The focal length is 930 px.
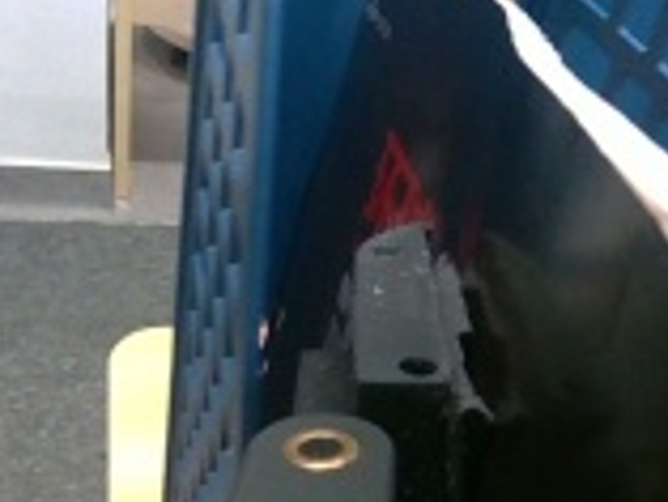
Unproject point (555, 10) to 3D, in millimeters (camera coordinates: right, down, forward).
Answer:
(53, -58, 220)

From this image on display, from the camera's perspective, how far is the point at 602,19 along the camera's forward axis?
0.655 ft

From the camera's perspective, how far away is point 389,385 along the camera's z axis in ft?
0.270

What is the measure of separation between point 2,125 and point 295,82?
137.4 cm

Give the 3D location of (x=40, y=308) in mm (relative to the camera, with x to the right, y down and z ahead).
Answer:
(-427, 84, 1367)

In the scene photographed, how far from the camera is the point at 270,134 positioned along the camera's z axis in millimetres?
148

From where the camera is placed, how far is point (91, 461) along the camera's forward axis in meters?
1.147

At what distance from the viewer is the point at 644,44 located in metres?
0.184

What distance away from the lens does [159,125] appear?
1.815 m

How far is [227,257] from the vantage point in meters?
0.180

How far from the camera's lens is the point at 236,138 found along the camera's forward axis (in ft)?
0.549

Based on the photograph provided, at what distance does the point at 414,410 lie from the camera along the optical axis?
0.270ft

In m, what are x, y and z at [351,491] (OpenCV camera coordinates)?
(0.001, 0.017, 0.066)
